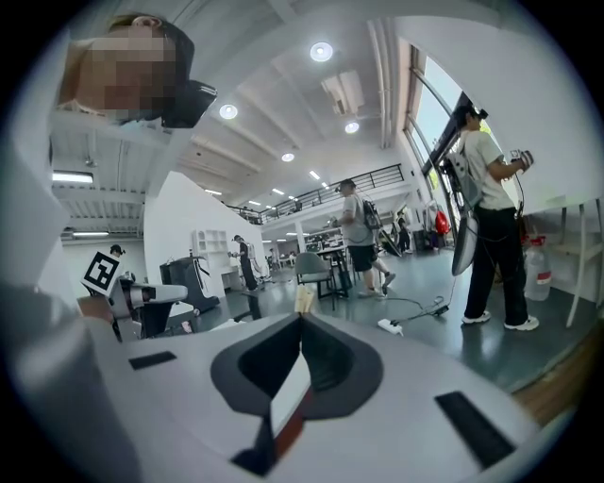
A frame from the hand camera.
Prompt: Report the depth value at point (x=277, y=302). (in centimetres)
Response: about 244.2 centimetres

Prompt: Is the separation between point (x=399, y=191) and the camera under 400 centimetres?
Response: no

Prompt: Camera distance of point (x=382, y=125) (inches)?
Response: about 160.3 inches

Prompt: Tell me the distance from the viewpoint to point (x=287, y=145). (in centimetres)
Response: about 639.8 centimetres

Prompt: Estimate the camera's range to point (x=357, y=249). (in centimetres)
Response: about 185.0 centimetres

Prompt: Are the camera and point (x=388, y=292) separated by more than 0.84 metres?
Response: yes

